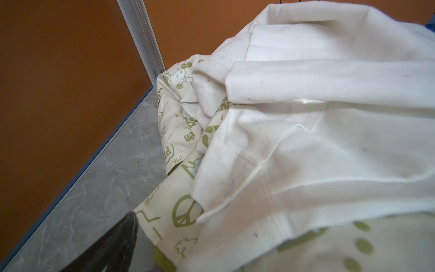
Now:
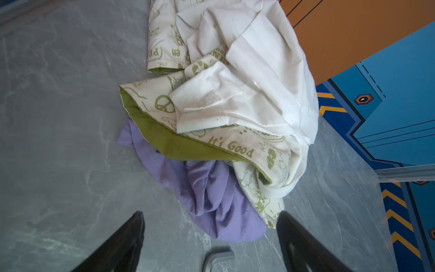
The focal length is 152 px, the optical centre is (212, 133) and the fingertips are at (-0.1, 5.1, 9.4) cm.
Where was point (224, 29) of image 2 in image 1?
[214, 73]
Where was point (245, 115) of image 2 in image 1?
[329, 176]
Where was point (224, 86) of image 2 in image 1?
[254, 136]
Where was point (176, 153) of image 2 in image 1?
out of view
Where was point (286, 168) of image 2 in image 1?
out of view
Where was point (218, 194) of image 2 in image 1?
out of view
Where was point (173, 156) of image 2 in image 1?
out of view
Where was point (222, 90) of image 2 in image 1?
[255, 144]
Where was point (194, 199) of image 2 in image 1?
out of view
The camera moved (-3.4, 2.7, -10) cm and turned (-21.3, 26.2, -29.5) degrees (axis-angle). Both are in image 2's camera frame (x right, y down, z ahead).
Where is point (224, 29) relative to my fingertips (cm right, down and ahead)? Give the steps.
In image 1: (214, 73)
Lens distortion: small, but non-square pixels can throw off triangulation
Estimated depth ~ 22.8 cm
Right of the camera ~ 1.8 cm
Down from the camera ~ -14.5 cm
From the fingertips = (right, down, depth) - fingertips = (1.8, -14.5, 22.8) - (-0.1, 5.1, 9.4) = (1.9, -19.6, 13.4) cm
Between the fingers? no
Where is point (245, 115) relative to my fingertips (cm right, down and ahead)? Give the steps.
In image 1: (329, 176)
Lens distortion: small
Corrected for the turn = (329, 176) rotated by (21.3, -26.2, 29.5) degrees = (226, 142)
Disparity in y = 142 - 115 = 27 px
Pixels from centre = 142 - 133 = 9 px
Depth = (focal length * move down - pixels from centre * move ahead) / disparity = (152 * 2.7 - 9 * (-10)) / 27 = (410.4 - (-90)) / 27 = 500.4 / 27 = 18.5 cm
Right of the camera ~ 4.1 cm
Down from the camera ~ -2.0 cm
From the fingertips = (right, down, depth) - fingertips = (4.1, -2.0, 18.5) - (-0.1, 5.1, 9.4) = (4.2, -7.1, 9.1) cm
Between the fingers? no
